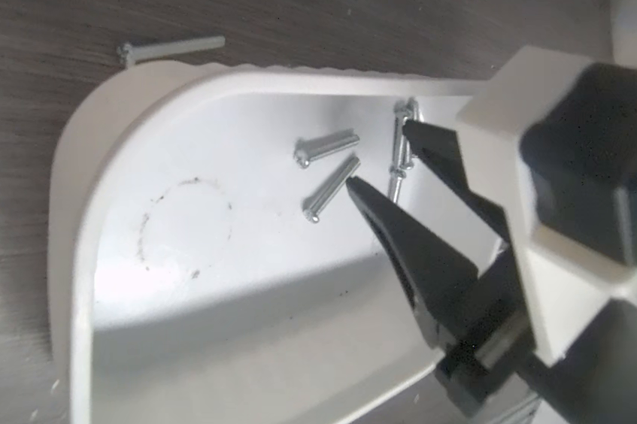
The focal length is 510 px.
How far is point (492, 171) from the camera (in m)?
0.122
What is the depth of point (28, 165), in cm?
17.2
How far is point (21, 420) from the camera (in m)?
0.208
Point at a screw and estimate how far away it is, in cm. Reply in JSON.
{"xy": [314, 203], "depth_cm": 27.0}
